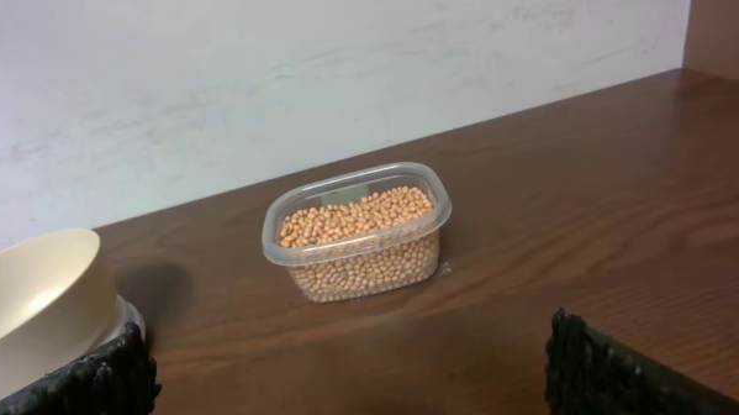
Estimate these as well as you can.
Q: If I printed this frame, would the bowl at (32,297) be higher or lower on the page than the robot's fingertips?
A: higher
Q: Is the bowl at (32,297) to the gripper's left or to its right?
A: left
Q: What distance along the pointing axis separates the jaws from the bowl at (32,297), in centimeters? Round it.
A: 25 cm
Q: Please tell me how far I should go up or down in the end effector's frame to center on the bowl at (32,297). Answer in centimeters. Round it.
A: 16 cm down
